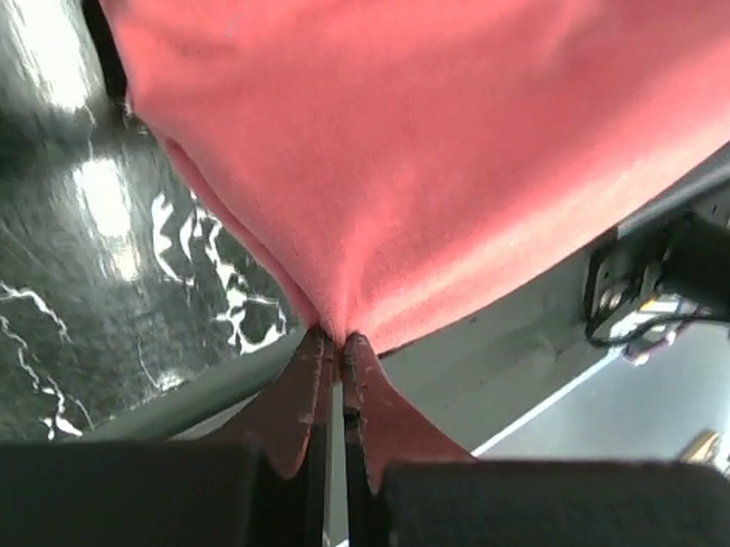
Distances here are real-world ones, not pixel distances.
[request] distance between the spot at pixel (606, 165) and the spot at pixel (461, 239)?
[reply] around 6.2 cm
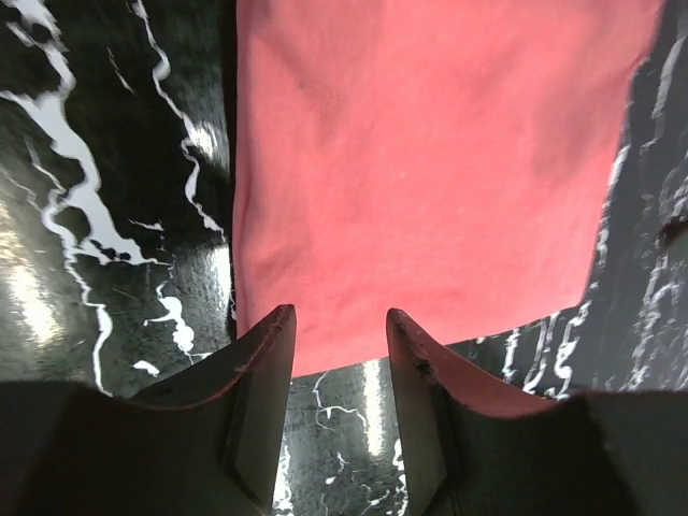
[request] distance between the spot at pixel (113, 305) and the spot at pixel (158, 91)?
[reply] around 8.2 cm
